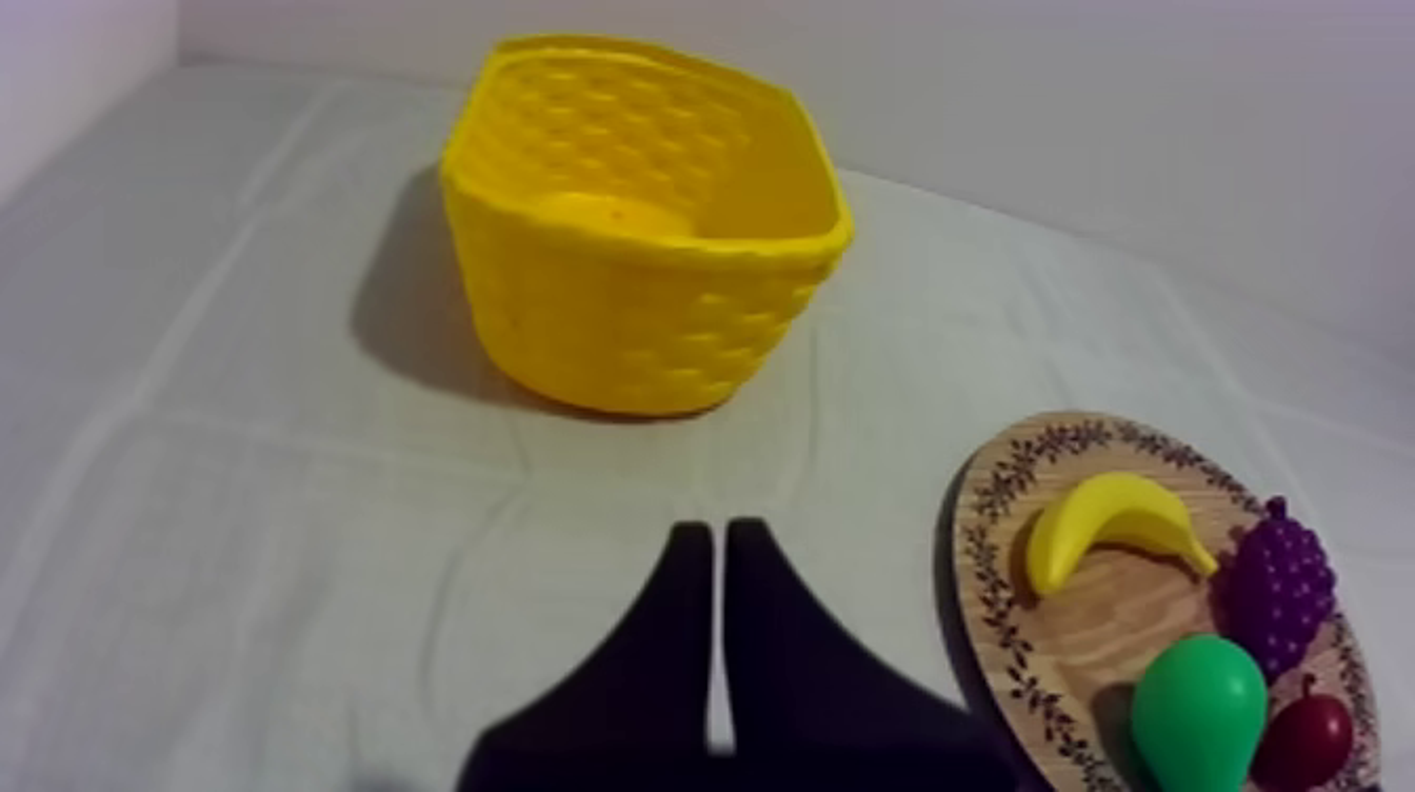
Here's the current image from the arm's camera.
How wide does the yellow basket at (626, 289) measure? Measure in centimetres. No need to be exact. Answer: Around 17 centimetres, I'd say.
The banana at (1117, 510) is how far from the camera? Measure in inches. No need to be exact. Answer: I'd say 16 inches.
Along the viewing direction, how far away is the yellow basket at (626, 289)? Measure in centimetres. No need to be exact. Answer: Somewhere near 34 centimetres.
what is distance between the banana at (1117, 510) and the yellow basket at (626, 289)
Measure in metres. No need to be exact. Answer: About 0.28 metres apart.
